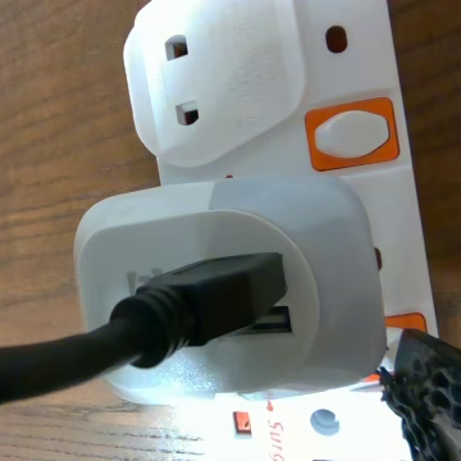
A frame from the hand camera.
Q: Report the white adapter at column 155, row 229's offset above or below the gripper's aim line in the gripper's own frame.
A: Around 3.5cm up, I think.
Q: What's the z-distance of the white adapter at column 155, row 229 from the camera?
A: About 8.7cm from the camera.
